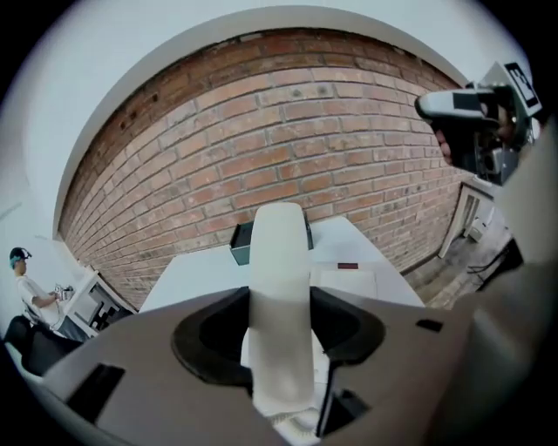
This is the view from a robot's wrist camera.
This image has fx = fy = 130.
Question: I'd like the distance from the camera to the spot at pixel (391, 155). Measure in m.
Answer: 0.403 m.

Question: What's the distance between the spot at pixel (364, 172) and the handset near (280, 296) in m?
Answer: 0.539 m.

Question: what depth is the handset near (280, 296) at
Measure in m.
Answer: 0.081 m.

